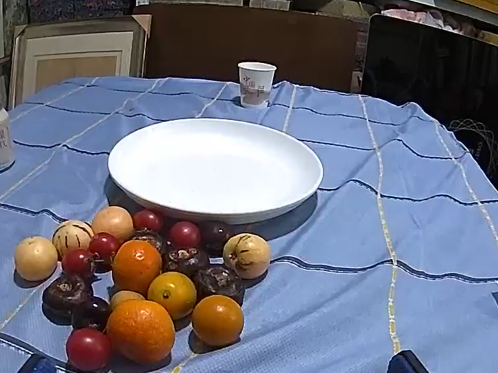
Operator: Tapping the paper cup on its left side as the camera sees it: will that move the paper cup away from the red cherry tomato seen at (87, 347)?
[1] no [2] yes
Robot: 2
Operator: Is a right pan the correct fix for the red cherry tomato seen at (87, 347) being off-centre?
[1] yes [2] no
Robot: 2
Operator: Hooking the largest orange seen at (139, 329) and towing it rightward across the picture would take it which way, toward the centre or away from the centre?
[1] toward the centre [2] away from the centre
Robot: 1
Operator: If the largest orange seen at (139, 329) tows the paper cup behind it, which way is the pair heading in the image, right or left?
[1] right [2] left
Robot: 2
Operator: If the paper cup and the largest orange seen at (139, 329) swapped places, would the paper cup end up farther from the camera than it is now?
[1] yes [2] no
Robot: 2
